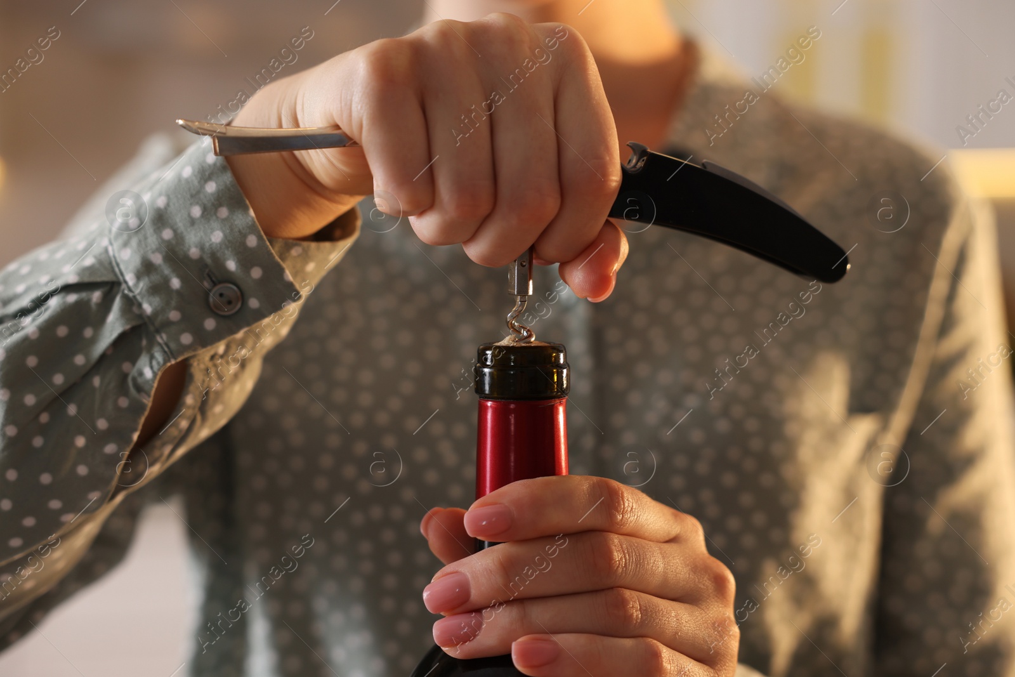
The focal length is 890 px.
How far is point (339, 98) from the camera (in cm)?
26.3
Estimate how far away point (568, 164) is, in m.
0.263
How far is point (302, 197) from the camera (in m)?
0.305
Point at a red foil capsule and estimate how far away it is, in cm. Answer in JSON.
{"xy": [520, 412], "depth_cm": 27.3}
